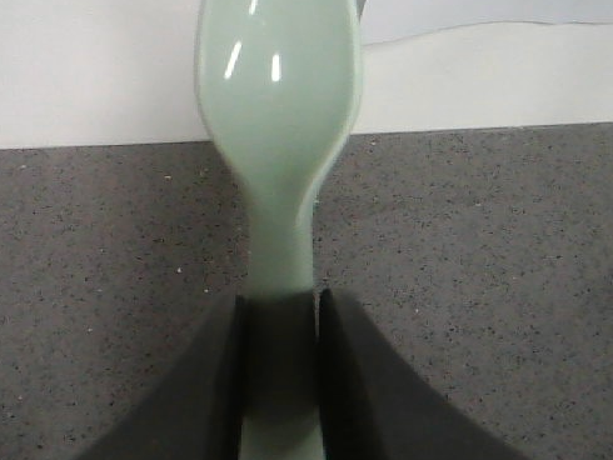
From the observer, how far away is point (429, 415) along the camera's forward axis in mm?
79

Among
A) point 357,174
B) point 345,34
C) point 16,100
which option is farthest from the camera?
point 357,174

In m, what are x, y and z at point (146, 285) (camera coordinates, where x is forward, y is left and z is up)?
(0.426, 0.110, -0.038)

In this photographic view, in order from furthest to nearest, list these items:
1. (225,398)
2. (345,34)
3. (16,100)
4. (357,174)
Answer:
(357,174) → (16,100) → (345,34) → (225,398)

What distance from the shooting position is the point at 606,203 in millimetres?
497

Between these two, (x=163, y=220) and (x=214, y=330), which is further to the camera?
(x=163, y=220)

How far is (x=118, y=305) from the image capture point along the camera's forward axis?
41.5 cm

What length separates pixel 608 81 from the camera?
506 millimetres

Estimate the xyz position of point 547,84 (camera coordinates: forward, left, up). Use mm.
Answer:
(498, -192, 117)

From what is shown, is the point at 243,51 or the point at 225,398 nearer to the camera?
the point at 225,398

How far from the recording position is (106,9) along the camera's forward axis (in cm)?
38.2

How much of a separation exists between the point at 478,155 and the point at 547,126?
7.5 centimetres

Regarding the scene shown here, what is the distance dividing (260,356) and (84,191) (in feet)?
1.268

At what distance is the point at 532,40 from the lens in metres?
0.456

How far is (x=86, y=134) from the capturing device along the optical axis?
477mm

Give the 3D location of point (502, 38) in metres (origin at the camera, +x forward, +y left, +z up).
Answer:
(0.450, -0.143, 0.141)

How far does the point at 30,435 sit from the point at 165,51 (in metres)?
0.257

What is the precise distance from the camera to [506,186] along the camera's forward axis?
19.62 inches

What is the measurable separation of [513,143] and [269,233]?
0.451 m

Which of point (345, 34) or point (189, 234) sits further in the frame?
point (189, 234)

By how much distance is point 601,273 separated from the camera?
462mm

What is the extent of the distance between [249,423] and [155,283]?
327mm

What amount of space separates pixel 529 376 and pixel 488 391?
0.099 feet
